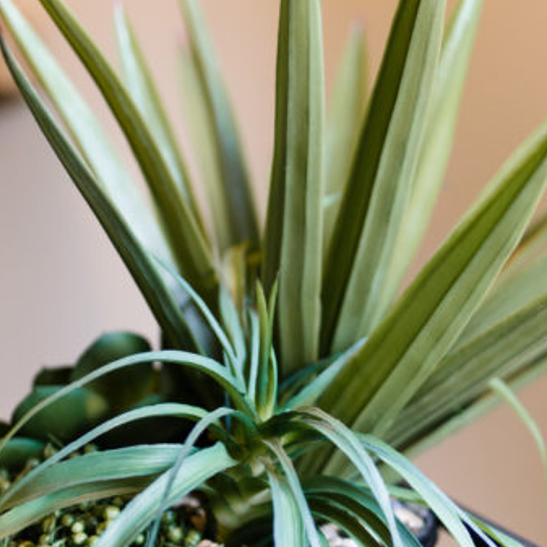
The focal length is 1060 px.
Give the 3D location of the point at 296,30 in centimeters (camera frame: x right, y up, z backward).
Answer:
(1, 13, -59)

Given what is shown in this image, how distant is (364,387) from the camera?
60 centimetres

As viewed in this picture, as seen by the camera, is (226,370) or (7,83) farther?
(7,83)

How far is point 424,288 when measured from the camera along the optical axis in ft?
1.89

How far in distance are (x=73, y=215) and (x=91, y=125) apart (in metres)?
0.31

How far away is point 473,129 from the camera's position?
40.4 inches

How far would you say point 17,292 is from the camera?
1.05 m

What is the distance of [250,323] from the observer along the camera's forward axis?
679 mm

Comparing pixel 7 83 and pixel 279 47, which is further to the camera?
pixel 7 83

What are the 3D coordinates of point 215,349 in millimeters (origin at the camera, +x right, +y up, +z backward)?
(-37, -48, -669)

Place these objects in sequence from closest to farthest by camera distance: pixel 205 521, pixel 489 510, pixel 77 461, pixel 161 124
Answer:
pixel 77 461
pixel 205 521
pixel 161 124
pixel 489 510

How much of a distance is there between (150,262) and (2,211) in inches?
18.3

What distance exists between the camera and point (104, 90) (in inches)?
25.5

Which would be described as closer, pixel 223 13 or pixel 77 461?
pixel 77 461

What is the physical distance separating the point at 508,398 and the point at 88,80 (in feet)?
1.89

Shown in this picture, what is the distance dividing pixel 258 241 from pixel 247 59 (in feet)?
0.96

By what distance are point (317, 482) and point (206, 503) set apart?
11cm

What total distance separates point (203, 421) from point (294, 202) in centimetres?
18

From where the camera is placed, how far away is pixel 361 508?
0.55 m

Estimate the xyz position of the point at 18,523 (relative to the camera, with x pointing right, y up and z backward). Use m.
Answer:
(-0.12, -0.12, -0.52)

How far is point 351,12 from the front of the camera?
1.07 meters

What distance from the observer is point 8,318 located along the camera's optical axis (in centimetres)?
105

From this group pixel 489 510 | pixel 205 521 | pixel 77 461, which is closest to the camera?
pixel 77 461
